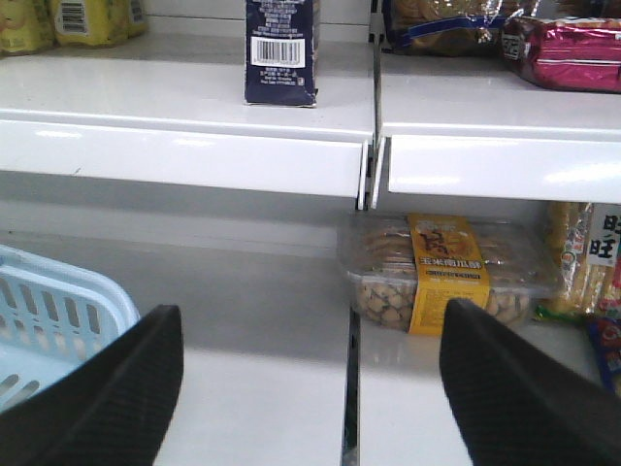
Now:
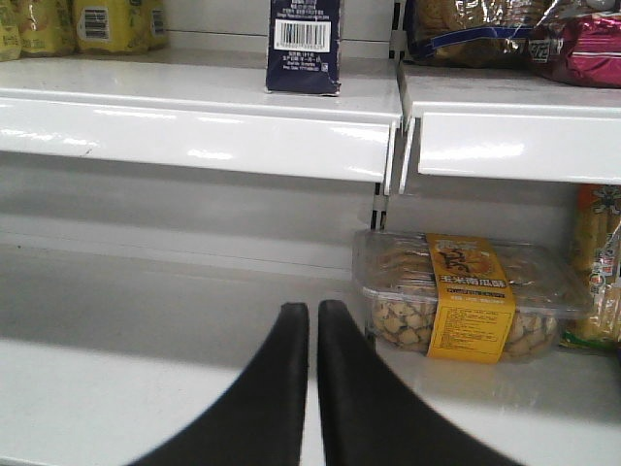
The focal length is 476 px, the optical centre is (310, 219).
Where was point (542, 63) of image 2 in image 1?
[513, 59]
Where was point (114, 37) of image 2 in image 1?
[93, 31]
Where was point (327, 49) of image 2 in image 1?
[302, 65]
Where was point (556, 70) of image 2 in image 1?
[524, 69]
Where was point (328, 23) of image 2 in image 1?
[302, 40]
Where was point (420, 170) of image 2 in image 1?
[390, 189]
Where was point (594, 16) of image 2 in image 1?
[558, 23]
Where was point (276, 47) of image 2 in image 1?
[253, 62]
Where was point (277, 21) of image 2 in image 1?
[253, 39]
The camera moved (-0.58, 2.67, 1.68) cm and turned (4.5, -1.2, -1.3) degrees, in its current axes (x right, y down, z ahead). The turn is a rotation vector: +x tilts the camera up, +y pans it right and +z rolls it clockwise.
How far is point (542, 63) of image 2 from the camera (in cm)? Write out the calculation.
Match in image 1: (513, 59)
Lens distortion: small
Corrected for the turn = (513, 59) rotated by (-4.5, 1.2, 1.3) degrees = (523, 103)
Shift in y = 103 - 63 = 40 px
Pixels from centre = 103 - 219 = -116 px
Depth = (focal length · move down - pixels from centre · move ahead) / shift = (476 · 2.67 - (-116) · 1.68) / 40 = (1270.92 - (-194.88)) / 40 = 1465.8 / 40 = 36.6 cm
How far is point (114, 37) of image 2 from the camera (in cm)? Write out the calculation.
Match in image 1: (93, 31)
Lens distortion: small
Corrected for the turn = (93, 31) rotated by (-4.5, 1.2, 1.3) degrees = (114, 70)
Shift in y = 70 - 37 = 33 px
Pixels from centre = 70 - 219 = -149 px
Depth = (focal length · move down - pixels from centre · move ahead) / shift = (476 · 2.67 - (-149) · 1.68) / 33 = (1270.92 - (-250.32)) / 33 = 1521.24 / 33 = 46.1 cm
